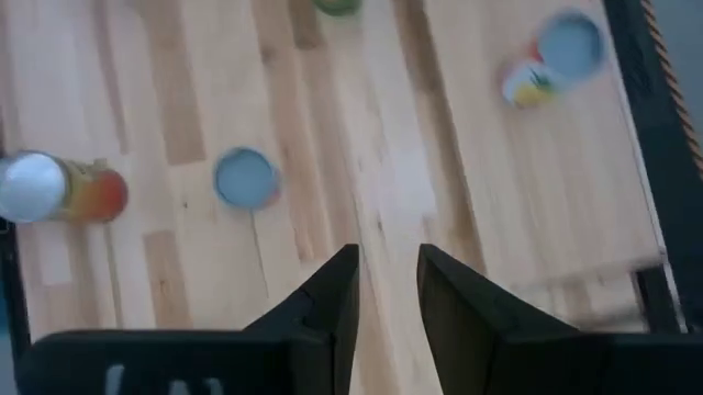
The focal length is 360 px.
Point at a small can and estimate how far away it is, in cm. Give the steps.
Pixel: (55, 188)
Edge pixels: (63, 159), (63, 219)
Span in the image = 219 - 159 = 60 px
True span ≈ 5.8 cm
Depth = focal length * true span / span in the image = 360 * 5.8 / 60 = 34.8 cm
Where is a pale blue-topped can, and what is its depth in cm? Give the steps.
Pixel: (245, 177)
Edge pixels: (213, 178), (279, 178)
Span in the image = 279 - 213 = 66 px
True span ≈ 6.9 cm
Depth = focal length * true span / span in the image = 360 * 6.9 / 66 = 37.6 cm
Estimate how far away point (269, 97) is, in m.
0.440
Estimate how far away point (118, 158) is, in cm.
42.7
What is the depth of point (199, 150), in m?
0.431
